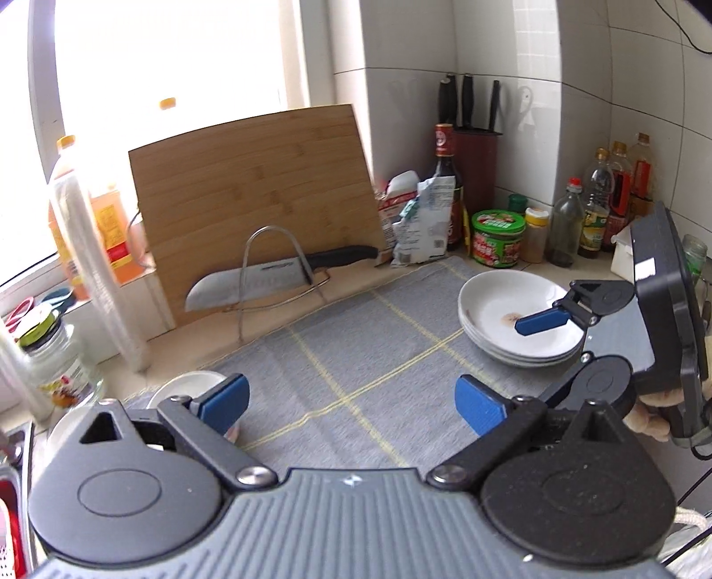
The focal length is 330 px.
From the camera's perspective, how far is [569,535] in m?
0.033

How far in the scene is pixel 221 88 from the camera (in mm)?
516

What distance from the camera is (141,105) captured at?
1.405 feet

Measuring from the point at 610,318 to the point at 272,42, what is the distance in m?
0.725

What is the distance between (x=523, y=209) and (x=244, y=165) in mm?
517

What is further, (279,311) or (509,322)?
(279,311)

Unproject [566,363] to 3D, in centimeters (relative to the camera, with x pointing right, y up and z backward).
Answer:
(28.3, -8.7, -36.9)

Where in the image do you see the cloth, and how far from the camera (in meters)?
[356,356], 0.423 meters

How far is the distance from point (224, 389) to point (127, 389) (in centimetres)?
40.3

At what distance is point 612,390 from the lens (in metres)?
0.134

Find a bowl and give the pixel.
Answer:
(187, 385)

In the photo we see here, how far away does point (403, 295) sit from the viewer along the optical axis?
20.70 inches

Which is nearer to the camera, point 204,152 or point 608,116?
point 204,152

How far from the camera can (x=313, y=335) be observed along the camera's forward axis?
0.462 meters

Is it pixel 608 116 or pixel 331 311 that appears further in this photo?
pixel 608 116

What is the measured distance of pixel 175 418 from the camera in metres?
0.083

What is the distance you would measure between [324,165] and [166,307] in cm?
34.0

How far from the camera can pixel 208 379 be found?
1.109ft

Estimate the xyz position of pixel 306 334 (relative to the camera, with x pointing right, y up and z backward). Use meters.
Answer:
(-0.066, -0.052, -0.465)
